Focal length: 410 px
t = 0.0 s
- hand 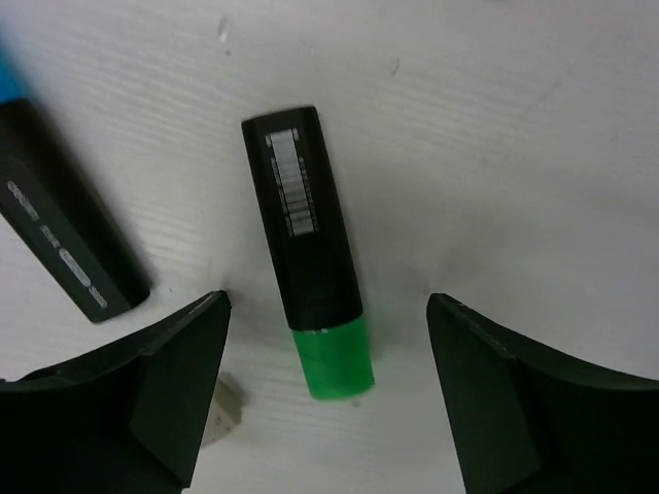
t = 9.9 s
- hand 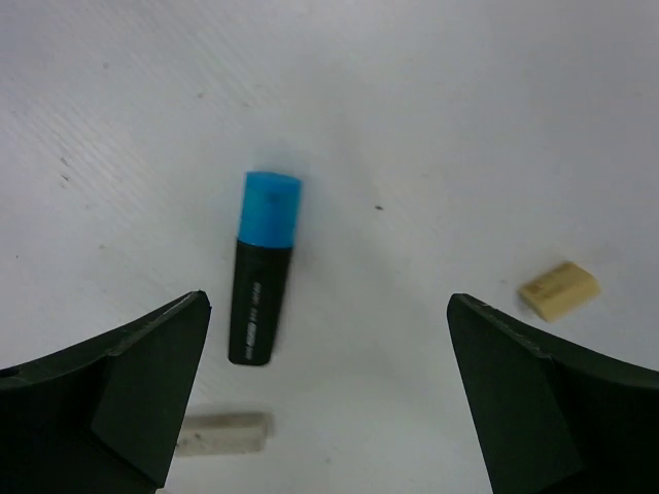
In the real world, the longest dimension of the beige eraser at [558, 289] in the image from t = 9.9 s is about 3.5 centimetres.
